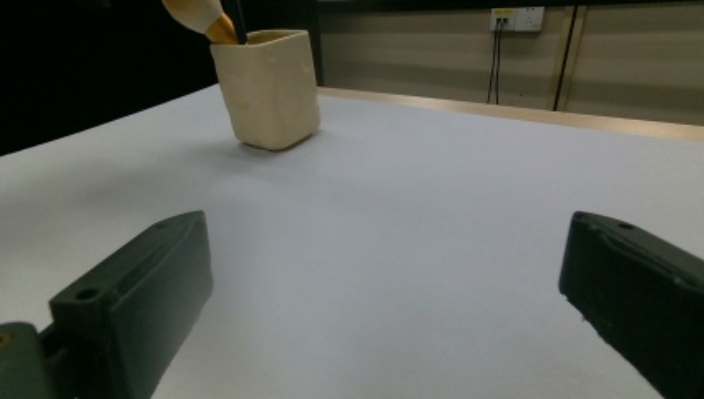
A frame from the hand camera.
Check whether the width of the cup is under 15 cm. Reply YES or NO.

YES

